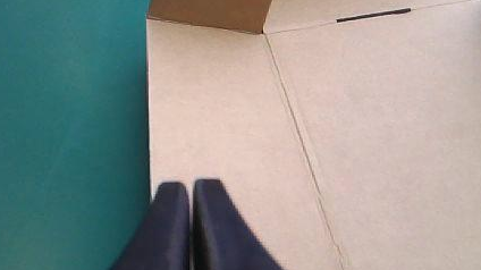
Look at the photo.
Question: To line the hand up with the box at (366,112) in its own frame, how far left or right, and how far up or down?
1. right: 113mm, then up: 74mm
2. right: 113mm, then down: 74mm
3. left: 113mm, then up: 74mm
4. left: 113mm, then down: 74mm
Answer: 2.

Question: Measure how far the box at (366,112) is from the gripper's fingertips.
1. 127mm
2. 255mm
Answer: 2.

